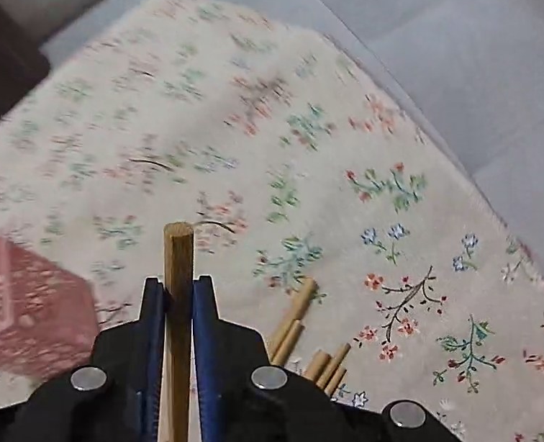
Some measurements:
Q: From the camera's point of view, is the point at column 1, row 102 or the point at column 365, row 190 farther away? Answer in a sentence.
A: The point at column 1, row 102 is the farther one.
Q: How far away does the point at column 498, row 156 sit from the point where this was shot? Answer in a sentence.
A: It's roughly 21.2 inches from the lens.
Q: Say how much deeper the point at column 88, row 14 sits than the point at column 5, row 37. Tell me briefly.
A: Approximately 8.9 inches.
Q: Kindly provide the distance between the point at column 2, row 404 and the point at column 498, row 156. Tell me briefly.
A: ~24.9 inches
